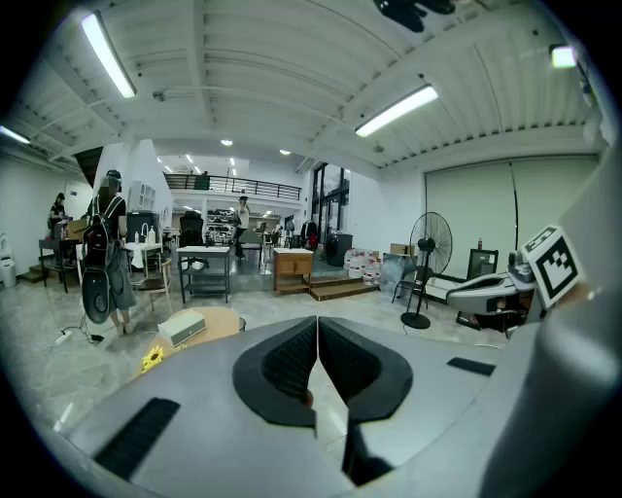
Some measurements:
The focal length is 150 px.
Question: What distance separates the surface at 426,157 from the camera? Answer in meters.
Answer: 2.27

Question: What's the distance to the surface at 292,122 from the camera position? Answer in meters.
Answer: 1.95

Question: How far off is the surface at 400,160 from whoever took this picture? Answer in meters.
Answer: 2.79

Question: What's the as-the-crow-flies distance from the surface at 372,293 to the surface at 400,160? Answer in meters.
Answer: 3.01

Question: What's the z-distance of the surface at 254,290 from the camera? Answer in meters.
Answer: 2.40

